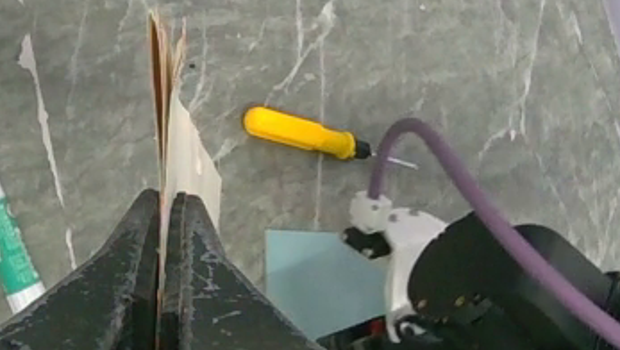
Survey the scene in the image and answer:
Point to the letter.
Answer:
(174, 102)

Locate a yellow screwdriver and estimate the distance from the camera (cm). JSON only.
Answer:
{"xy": [306, 134], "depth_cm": 51.7}

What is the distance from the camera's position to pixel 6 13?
418mm

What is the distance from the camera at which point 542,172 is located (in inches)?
27.35

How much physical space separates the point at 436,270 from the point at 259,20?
0.806 ft

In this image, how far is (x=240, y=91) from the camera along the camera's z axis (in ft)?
1.675

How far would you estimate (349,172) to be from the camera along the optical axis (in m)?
0.558

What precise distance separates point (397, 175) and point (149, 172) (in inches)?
8.06

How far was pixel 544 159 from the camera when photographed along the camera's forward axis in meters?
0.698

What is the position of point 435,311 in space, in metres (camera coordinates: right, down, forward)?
(0.052, 0.058, 0.344)

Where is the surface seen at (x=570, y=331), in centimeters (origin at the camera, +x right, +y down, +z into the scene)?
(10.2, 6.1, 32.7)

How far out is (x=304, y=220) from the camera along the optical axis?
527mm

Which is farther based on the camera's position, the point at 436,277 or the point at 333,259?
the point at 333,259

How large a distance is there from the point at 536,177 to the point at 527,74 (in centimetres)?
9.3

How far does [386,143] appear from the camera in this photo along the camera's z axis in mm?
552

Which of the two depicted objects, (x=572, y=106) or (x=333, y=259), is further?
(x=572, y=106)

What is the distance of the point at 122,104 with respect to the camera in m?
0.455

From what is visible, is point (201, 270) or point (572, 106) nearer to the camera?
point (201, 270)

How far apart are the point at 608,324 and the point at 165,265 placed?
0.833ft
